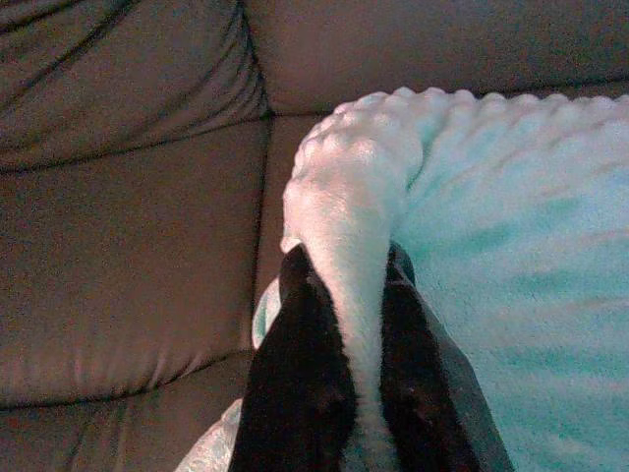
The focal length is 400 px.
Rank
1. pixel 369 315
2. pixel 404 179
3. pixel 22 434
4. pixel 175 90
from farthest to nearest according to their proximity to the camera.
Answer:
pixel 175 90
pixel 22 434
pixel 404 179
pixel 369 315

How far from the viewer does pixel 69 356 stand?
36.4cm

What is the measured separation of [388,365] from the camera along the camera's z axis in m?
0.061

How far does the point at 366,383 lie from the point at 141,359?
350 mm

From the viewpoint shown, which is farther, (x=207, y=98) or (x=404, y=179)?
(x=207, y=98)

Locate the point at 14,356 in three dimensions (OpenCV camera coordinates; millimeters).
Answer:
(-284, 114, 370)

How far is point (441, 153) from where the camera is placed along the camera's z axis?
0.376ft

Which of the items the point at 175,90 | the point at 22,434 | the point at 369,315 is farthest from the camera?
the point at 175,90

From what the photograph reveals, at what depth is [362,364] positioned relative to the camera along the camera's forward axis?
0.205ft

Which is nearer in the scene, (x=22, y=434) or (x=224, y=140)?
(x=22, y=434)

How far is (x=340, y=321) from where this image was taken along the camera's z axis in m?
0.065

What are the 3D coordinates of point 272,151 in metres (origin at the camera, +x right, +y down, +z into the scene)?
(-0.052, -0.098, 0.467)

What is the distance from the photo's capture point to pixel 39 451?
332 mm

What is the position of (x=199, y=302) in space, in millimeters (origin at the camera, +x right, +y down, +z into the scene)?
(-112, 64, 377)

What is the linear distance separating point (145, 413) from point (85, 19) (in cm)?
38.2

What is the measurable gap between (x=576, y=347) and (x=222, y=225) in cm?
36.4

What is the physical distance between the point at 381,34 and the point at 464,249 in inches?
14.02

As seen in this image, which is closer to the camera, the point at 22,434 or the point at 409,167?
the point at 409,167

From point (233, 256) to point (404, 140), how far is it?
314 mm

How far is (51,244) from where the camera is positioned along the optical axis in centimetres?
43.0

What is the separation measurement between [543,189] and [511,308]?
38 millimetres

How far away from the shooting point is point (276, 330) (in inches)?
2.54

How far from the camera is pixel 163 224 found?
1.395 ft
